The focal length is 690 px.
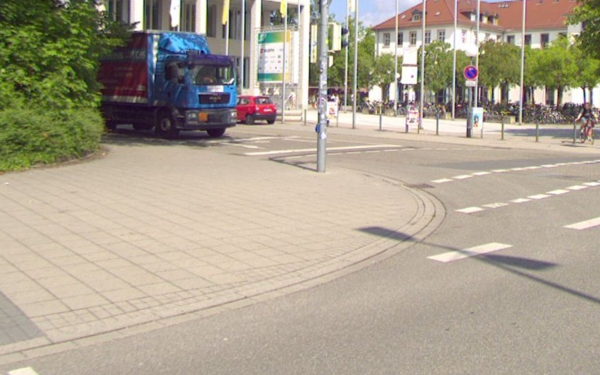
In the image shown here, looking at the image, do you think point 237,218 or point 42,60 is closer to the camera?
point 237,218

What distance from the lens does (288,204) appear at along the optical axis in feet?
32.9

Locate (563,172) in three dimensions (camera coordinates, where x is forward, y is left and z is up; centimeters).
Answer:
(1474, -570, 31)

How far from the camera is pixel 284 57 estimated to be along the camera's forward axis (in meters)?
37.5

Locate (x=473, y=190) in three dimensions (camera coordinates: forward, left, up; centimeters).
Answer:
(1222, -309, -5)

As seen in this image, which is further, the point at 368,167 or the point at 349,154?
the point at 349,154

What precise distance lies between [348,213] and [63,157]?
24.1 ft

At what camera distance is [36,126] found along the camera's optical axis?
13492 mm

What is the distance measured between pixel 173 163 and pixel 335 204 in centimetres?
639

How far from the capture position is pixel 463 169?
15488 mm

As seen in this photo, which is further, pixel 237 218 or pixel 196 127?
pixel 196 127

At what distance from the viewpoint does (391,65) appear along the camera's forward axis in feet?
190

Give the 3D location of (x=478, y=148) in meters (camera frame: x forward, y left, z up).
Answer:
(22.63, -5.91, 1.24)

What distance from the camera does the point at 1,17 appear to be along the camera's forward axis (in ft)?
52.5

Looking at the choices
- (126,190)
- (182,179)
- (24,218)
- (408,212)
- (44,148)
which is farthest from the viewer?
(44,148)

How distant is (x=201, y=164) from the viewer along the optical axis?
50.7 ft

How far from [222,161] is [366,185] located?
16.2ft

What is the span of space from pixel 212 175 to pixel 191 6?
177 feet

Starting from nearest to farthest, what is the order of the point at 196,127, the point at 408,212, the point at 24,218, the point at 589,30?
the point at 24,218 < the point at 408,212 < the point at 196,127 < the point at 589,30

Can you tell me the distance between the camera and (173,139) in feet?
81.9

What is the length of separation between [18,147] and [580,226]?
389 inches

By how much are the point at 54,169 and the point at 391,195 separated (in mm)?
6186

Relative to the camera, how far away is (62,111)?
47.4 ft
